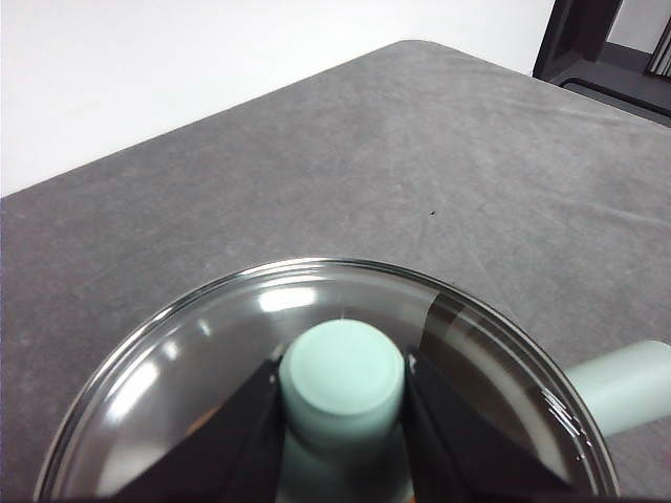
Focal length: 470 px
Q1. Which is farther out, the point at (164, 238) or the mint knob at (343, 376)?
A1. Of the two, the point at (164, 238) and the mint knob at (343, 376), the farther is the point at (164, 238).

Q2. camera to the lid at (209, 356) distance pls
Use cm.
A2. Seen from the camera, the lid at (209, 356) lies at a depth of 16.5 centimeters.

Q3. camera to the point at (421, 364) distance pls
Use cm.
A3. The camera is separated from the point at (421, 364) by 10.7 centimeters.

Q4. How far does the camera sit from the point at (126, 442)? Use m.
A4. Along the camera's viewing axis, the point at (126, 442) is 0.145 meters out.

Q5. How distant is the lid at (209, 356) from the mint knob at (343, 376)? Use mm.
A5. The distance of the mint knob at (343, 376) from the lid at (209, 356) is about 82 millimeters.

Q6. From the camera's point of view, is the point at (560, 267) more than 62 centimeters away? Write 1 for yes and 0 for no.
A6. 0

